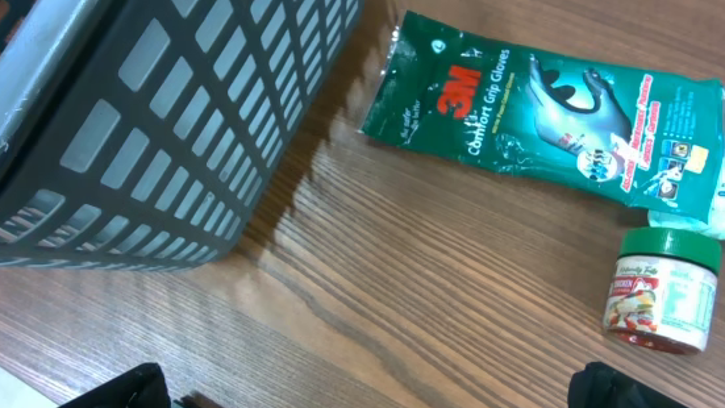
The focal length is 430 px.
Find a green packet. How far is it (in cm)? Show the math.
Pixel: (601, 128)
Edge pixels: (383, 78), (724, 154)
Apparent size = √((724 - 383)² + (154 - 78)²) = 349 px
Real size ≈ 29.7 cm
Depth = focal length × real size / apparent size = 430 × 29.7 / 349 = 36.6 cm
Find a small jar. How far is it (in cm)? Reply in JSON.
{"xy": [662, 290], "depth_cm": 30.6}
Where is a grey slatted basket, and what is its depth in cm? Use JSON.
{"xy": [133, 178], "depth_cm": 18.9}
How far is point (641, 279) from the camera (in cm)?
31.5
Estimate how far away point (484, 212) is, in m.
0.39
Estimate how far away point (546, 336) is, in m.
0.36
